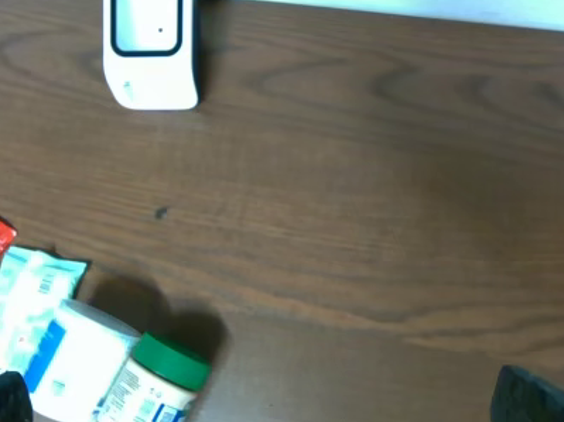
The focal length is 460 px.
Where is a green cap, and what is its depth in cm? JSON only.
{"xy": [167, 359], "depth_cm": 37.2}
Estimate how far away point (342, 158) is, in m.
0.470
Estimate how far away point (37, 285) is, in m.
0.441
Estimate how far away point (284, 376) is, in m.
0.424
